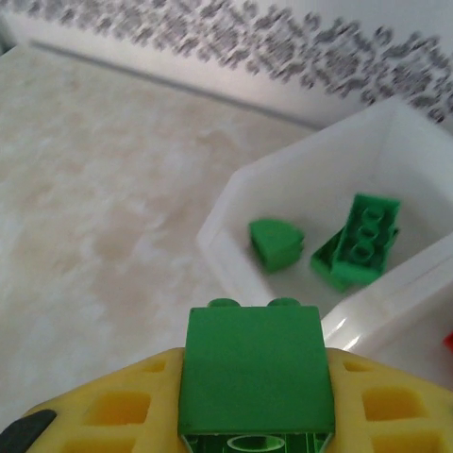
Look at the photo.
- How far should the jaws open to grab the green brick? Answer in a sentence.
- The green brick has a width of 30mm.
- What's the depth to the green brick? Answer in a sentence.
- Relative to the camera, the green brick sits at a depth of 77mm.
